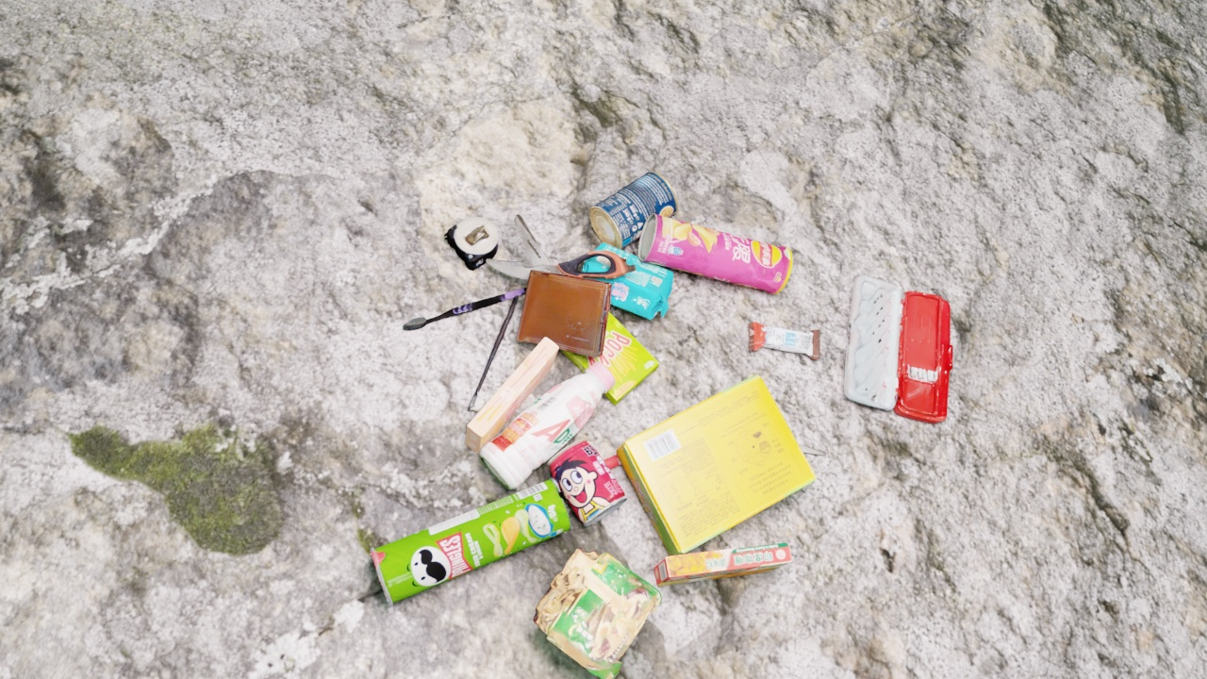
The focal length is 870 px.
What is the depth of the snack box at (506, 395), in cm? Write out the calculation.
Opposite edges: (556, 345), (467, 446)
True size ≈ 17.4 cm
Size in the image = sqrt((556 - 467)^2 + (446 - 345)^2) = 135 px
Depth = focal length * true size / size in the image = 870 * 17.4 / 135 = 112.1 cm
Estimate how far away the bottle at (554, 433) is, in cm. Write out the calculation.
Opposite edges: (492, 474), (608, 370)
True size ≈ 20.1 cm
Size in the image = sqrt((608 - 492)^2 + (474 - 370)^2) = 156 px
Depth = focal length * true size / size in the image = 870 * 20.1 / 156 = 112.1 cm
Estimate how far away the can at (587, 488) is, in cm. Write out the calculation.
Opposite edges: (563, 449), (606, 513)
True size ≈ 9.7 cm
Size in the image = sqrt((606 - 563)^2 + (513 - 449)^2) = 77 px
Depth = focal length * true size / size in the image = 870 * 9.7 / 77 = 109.6 cm
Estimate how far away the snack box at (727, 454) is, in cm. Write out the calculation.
Opposite edges: (641, 503), (787, 423)
True size ≈ 21.3 cm
Size in the image = sqrt((787 - 641)^2 + (503 - 423)^2) = 166 px
Depth = focal length * true size / size in the image = 870 * 21.3 / 166 = 111.6 cm
